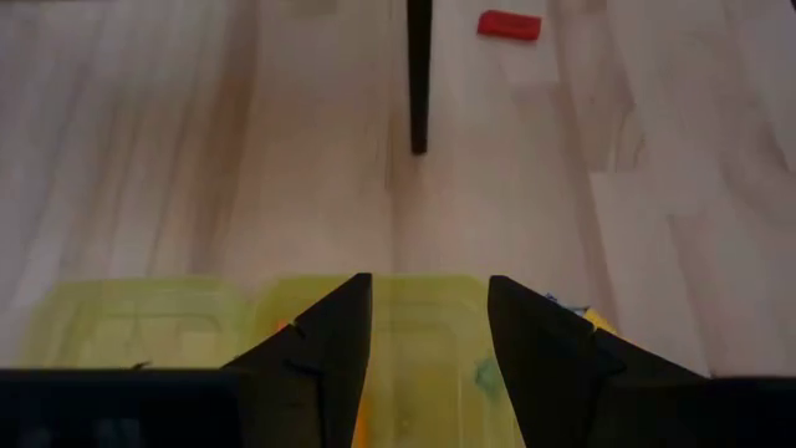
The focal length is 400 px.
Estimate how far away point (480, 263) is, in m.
0.261
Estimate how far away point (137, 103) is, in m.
0.321
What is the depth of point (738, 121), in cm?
29.3
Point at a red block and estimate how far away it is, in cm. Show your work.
Position in the image: (509, 25)
Endpoints: (479, 21), (540, 30)
Size in the image = sqrt((540 - 479)**2 + (30 - 21)**2) = 62 px
True size ~ 5.0 cm
Depth = focal length * true size / size in the image = 400 * 5.0 / 62 = 32.3 cm
